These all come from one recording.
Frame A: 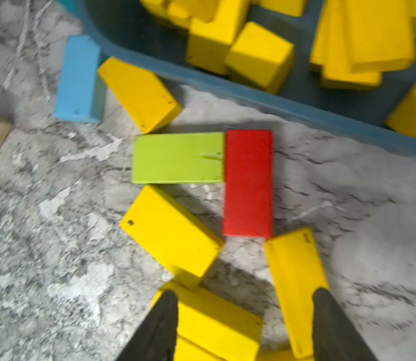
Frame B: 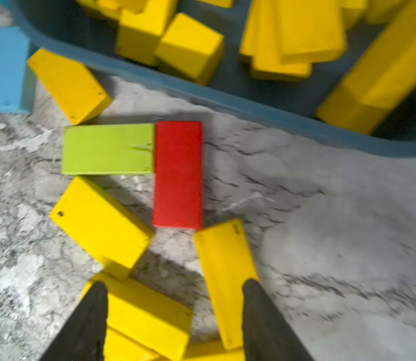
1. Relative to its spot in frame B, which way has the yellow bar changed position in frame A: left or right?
right
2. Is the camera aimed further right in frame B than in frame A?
yes
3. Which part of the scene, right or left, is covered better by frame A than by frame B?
left
